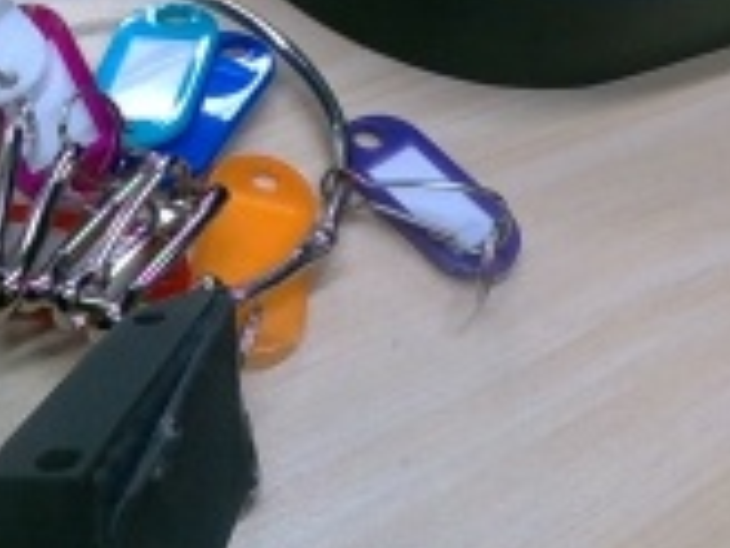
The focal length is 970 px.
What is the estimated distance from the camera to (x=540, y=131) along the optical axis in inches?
8.99

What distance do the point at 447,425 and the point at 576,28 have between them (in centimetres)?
10.1

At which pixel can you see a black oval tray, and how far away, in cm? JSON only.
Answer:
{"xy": [505, 24], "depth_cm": 21.8}

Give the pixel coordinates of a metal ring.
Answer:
(104, 135)

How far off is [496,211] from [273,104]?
54 millimetres

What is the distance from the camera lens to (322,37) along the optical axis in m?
0.23

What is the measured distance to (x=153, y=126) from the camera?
0.634 feet

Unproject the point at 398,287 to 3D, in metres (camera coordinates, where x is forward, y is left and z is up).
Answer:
(0.192, -0.007, -0.003)

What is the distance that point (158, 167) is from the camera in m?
0.18

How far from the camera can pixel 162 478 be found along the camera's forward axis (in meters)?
0.08

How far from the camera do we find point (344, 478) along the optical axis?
0.546 ft

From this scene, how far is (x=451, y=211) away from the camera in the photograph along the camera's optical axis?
0.20 meters

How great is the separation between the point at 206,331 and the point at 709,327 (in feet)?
0.47

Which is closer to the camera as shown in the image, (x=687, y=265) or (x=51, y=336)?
(x=51, y=336)

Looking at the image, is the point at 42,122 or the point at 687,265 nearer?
the point at 42,122

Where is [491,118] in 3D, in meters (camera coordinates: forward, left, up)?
(0.227, -0.030, 0.037)

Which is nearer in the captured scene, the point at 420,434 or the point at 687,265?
the point at 420,434

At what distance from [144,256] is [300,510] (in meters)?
0.05

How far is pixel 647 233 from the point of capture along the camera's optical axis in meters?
0.22
